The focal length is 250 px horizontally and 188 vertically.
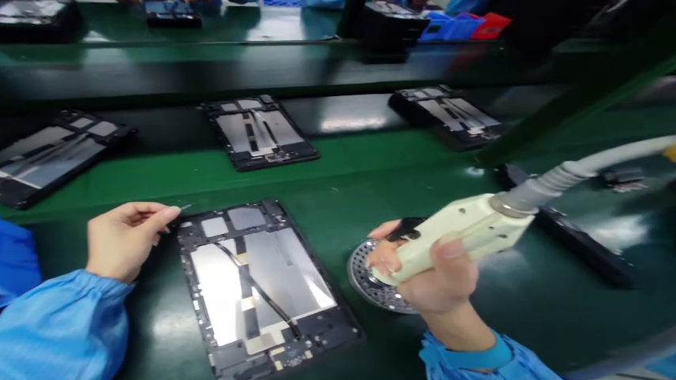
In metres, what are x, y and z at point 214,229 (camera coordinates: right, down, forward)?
(-0.159, 0.067, 0.291)

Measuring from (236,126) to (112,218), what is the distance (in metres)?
0.32

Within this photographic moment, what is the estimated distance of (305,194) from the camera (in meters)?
0.39

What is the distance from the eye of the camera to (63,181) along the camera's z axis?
28.5 cm

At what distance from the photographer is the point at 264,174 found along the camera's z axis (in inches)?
15.64

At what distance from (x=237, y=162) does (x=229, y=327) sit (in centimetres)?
30.9

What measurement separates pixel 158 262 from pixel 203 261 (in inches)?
2.12

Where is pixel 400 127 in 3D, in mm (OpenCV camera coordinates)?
(117, -166, 569)

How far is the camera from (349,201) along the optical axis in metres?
0.40

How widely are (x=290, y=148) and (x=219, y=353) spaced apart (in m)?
0.39

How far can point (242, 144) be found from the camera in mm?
421

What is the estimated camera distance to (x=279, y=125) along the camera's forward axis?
48.9cm

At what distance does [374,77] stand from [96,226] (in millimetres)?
959

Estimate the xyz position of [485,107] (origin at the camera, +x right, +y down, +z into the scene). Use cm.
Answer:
(58.7, -45.1, 127.1)

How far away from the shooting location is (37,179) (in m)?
0.27

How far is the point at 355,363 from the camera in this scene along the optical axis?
23.4cm

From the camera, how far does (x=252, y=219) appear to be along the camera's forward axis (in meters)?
0.32
